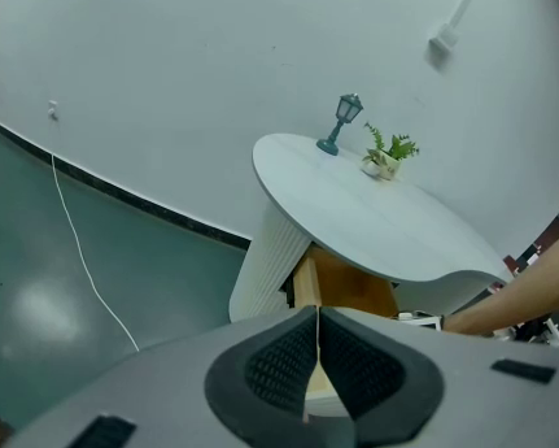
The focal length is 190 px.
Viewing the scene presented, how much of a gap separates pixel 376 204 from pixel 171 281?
94.2 cm

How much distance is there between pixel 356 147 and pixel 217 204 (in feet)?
2.351

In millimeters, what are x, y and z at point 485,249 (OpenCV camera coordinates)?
(865, 132, 555)

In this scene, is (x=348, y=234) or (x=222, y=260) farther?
(x=222, y=260)

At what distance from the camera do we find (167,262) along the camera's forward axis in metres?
0.956

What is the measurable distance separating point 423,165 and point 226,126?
88.7 centimetres

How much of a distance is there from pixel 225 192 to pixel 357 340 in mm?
943

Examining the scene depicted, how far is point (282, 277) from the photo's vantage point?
18.06 inches

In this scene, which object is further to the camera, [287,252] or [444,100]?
[444,100]

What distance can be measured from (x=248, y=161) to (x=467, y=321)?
2.833ft

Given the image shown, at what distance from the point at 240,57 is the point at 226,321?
1.074m

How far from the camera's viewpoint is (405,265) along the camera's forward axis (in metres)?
0.267

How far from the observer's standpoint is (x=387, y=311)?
1.364 ft

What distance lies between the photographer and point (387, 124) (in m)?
0.644

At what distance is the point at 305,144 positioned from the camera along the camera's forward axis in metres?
0.533

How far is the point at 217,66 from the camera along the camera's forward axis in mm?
607

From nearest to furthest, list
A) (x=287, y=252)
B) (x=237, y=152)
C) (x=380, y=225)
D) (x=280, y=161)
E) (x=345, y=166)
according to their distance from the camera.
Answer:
1. (x=380, y=225)
2. (x=280, y=161)
3. (x=287, y=252)
4. (x=345, y=166)
5. (x=237, y=152)

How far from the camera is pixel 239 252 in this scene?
116.7 cm

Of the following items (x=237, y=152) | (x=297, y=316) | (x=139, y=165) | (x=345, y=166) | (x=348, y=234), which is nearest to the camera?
(x=297, y=316)

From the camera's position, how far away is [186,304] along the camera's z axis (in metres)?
0.853

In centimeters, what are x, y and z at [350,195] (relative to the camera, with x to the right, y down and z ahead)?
(14.8, -5.9, 38.6)

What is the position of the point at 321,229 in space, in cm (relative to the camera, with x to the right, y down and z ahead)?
(5.6, 0.7, 26.1)
